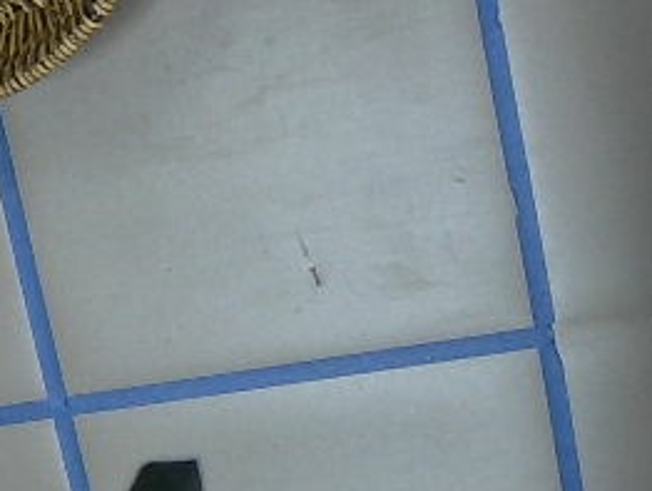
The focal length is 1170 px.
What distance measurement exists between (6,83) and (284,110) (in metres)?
0.120

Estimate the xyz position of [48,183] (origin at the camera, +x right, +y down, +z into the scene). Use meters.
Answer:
(-0.129, -0.030, 0.560)

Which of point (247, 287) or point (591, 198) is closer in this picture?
point (591, 198)

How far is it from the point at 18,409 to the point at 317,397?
0.489ft

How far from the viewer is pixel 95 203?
1.833ft

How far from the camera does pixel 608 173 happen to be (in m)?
0.506

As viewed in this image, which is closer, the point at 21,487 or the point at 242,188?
the point at 242,188

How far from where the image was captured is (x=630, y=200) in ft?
1.665

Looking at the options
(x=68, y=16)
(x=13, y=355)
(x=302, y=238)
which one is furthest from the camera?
(x=13, y=355)

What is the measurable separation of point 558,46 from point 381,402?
0.617 feet

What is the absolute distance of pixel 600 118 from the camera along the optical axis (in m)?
0.499

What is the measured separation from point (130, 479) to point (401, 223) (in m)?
0.187

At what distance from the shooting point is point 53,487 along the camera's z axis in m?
0.608

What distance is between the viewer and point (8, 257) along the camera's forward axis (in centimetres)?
57.5

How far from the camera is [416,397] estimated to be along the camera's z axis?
55.6cm

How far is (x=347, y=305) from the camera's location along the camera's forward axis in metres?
0.549

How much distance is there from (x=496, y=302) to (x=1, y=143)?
0.793ft

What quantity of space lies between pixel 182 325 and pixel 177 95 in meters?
0.110

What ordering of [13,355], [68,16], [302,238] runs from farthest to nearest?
[13,355], [302,238], [68,16]

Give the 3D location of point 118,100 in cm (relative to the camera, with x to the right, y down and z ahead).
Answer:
(-9.5, -6.6, 54.1)

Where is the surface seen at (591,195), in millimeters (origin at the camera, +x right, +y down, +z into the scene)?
(118, -22, 510)

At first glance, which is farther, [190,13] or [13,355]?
[13,355]

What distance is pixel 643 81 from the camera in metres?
0.491
